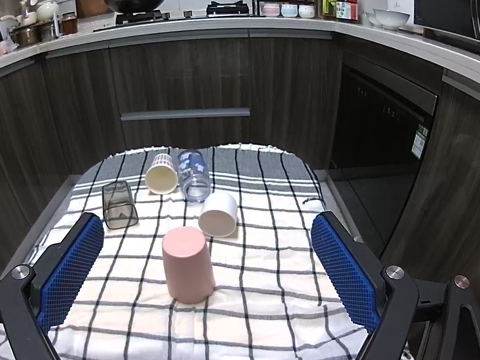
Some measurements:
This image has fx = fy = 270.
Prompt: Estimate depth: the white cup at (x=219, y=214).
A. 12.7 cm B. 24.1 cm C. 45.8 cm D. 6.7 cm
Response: C

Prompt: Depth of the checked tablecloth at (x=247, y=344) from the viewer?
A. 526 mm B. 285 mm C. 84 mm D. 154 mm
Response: B

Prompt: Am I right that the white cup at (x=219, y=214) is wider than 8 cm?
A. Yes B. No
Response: B

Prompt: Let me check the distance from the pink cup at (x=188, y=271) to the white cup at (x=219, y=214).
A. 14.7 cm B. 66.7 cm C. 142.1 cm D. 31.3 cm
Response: A

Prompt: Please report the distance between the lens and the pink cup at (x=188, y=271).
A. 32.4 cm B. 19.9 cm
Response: A

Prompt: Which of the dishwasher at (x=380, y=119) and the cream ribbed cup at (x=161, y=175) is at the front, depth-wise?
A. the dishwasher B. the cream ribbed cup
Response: B

